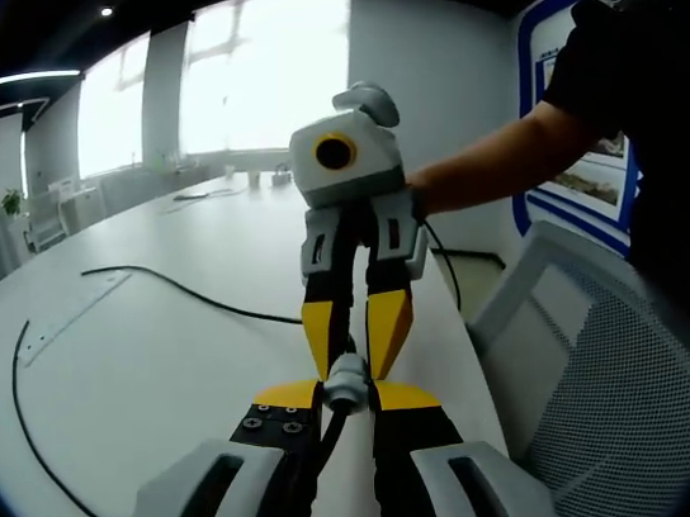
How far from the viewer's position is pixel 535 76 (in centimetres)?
135.3

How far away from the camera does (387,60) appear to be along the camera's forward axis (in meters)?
1.82

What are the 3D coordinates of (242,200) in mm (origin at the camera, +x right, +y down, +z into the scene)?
(-387, -220, 954)

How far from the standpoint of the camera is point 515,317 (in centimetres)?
26.7

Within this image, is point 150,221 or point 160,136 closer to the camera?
point 150,221

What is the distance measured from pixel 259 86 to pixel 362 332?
8.587ft

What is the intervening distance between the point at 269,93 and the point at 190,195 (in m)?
1.62

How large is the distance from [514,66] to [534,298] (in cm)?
261.3

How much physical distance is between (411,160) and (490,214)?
956 mm

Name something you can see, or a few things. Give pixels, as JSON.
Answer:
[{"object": "mesh chair", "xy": [618, 387]}]

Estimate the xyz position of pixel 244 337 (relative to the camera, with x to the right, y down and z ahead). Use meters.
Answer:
(-0.117, 0.092, 0.287)

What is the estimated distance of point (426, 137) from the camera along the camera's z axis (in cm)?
206.1

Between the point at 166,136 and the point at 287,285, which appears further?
the point at 166,136

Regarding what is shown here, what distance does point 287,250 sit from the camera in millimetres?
526

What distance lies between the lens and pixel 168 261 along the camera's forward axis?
0.46 meters

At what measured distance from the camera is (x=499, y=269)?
7.760 feet

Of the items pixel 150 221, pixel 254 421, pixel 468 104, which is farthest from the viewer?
pixel 468 104

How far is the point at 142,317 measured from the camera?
11.54 inches
